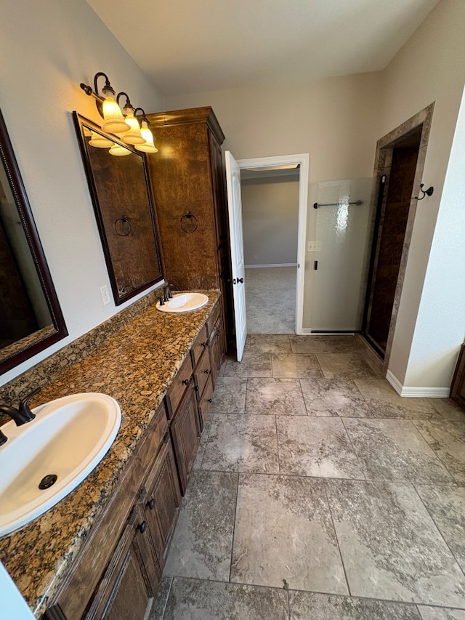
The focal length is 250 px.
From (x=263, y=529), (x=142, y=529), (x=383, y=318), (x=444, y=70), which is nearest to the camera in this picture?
(x=142, y=529)

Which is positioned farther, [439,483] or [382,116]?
[382,116]

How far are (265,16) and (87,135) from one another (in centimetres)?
140

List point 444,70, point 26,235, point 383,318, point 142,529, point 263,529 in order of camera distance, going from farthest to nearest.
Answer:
point 383,318, point 444,70, point 263,529, point 26,235, point 142,529

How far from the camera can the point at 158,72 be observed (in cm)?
210

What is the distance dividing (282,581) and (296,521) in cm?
25

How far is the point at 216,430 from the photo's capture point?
1.88 meters

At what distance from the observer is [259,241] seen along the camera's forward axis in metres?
6.92

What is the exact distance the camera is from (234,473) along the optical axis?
155 cm

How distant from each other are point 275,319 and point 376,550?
109 inches

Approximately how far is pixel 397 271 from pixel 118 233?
9.43 feet

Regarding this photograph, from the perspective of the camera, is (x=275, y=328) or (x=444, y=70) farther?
(x=275, y=328)

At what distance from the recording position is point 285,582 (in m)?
1.08

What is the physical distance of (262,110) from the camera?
2518 mm

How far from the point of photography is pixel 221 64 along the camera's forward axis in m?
2.05

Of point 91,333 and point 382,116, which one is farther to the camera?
point 382,116

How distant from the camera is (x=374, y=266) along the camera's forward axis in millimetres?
2842

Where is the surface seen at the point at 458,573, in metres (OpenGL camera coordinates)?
(1.00, -1.16, -1.08)

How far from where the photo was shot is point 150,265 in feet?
6.91

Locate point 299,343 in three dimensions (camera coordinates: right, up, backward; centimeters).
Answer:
(83, -41, -305)

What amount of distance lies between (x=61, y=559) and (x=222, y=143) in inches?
125

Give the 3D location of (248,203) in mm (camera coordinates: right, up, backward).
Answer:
(434, 2837, -6539)

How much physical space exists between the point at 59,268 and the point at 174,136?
1.53 metres
